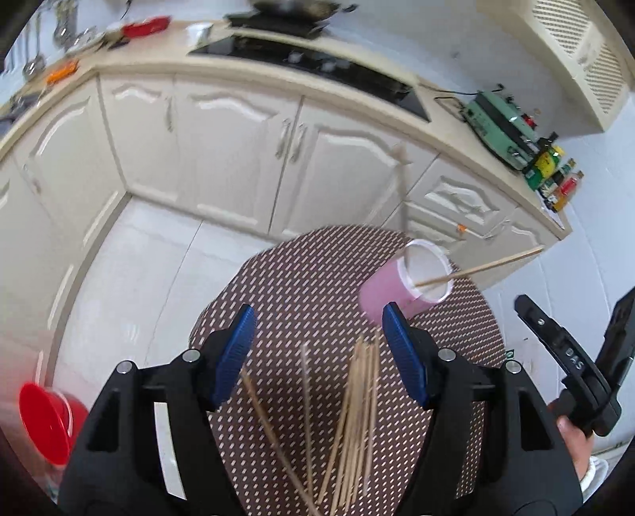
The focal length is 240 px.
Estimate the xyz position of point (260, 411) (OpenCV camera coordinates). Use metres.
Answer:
(-0.066, 0.186, 0.222)

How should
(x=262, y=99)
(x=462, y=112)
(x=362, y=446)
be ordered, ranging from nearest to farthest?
1. (x=362, y=446)
2. (x=262, y=99)
3. (x=462, y=112)

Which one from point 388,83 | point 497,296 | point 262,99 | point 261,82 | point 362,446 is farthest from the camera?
point 497,296

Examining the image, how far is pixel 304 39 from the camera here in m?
0.504

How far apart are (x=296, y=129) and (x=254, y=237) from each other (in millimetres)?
635

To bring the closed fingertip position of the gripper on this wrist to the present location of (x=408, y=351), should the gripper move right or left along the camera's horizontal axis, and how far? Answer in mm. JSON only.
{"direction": "right", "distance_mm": 34}

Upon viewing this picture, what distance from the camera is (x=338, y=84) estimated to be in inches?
21.47

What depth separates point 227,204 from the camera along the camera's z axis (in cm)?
94.7

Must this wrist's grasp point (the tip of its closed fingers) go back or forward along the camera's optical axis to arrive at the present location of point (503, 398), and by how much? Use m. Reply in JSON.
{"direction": "back", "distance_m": 0.082}

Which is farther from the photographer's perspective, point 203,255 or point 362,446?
point 203,255

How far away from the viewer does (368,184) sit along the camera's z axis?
0.746m

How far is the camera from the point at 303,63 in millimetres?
548

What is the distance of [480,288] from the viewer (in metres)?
1.151

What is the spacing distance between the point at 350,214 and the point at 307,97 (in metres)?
0.452

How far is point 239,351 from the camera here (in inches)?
3.54

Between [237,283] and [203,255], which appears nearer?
[237,283]

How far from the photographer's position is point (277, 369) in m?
0.260

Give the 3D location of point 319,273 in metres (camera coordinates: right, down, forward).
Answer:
(0.001, 0.039, 0.345)

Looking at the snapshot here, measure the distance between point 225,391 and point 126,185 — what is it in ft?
4.290

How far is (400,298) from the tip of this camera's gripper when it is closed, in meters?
0.161

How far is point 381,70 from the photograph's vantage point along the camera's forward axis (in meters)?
0.543

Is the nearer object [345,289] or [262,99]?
[345,289]

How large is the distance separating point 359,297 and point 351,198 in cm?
52.8

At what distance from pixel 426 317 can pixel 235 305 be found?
28.9 cm

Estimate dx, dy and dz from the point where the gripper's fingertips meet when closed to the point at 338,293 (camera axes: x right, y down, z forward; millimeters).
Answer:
(27, 32, 206)

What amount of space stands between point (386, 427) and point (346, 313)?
0.174 m

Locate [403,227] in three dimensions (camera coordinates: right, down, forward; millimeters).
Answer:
(314, -67, 883)
